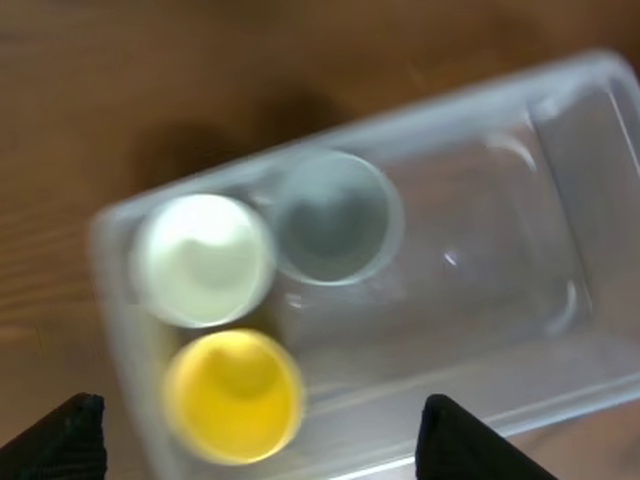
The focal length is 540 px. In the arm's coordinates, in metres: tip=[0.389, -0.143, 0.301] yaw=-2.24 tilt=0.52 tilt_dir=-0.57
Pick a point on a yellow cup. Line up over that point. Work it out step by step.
Yellow cup: at (232, 379)
Spot straight below the gripper: (272, 301)
Offset right in the image ~ -0.023 m
Offset up in the image ~ -0.042 m
Image right, in the arm's axes = (cos(yaw), sin(yaw)) = (cos(-2.24), sin(-2.24)) = (-0.620, -0.784)
Image up, in the arm's axes = (-sin(yaw), cos(yaw)) = (0.784, -0.620)
Move = offset right * image right + offset up * image up = -0.023 * (-0.620, -0.784) + (-0.042) * (0.784, -0.620) = (-0.019, 0.044) m
Target = tip + move = (0.389, -0.143) + (-0.019, 0.044) = (0.370, -0.099) m
Distance to move = sqrt((-0.019)**2 + 0.044**2) = 0.048 m
Lined up to begin with (within 0.02 m)? 0.048 >= 0.02, so no
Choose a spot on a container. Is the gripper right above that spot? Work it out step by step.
Container: at (533, 312)
Spot straight below the gripper: (272, 301)
Offset right in the image ~ 0.192 m
Offset up in the image ~ -0.005 m
Image right, in the arm's axes = (cos(yaw), sin(yaw)) = (cos(-2.24), sin(-2.24)) = (-0.620, -0.784)
Image up, in the arm's axes = (-sin(yaw), cos(yaw)) = (0.784, -0.620)
Move = offset right * image right + offset up * image up = 0.192 * (-0.620, -0.784) + (-0.005) * (0.784, -0.620) = (-0.123, -0.147) m
Target = tip + move = (0.389, -0.143) + (-0.123, -0.147) = (0.266, -0.290) m
Distance to move = sqrt((-0.123)**2 + (-0.147)**2) = 0.192 m
Lined up (within 0.02 m)? 0.192 >= 0.02, so no
